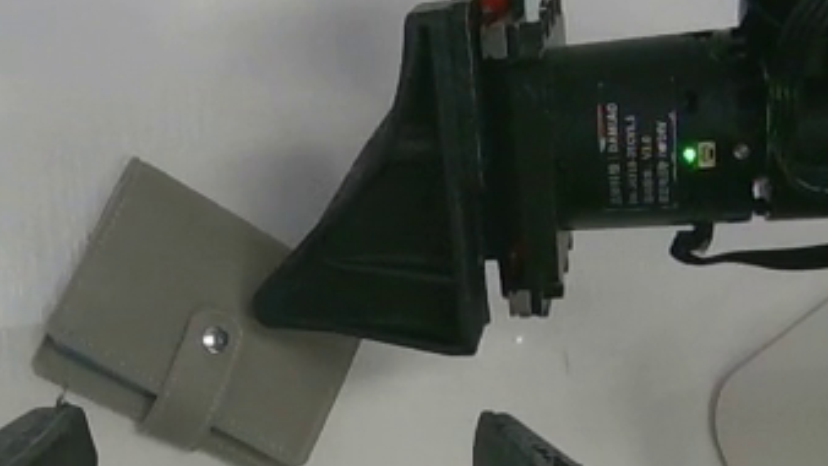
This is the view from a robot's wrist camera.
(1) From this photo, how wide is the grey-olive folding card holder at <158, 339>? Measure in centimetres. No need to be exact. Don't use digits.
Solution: eleven centimetres
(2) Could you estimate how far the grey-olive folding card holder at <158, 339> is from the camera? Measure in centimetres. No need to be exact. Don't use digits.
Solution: thirty-four centimetres
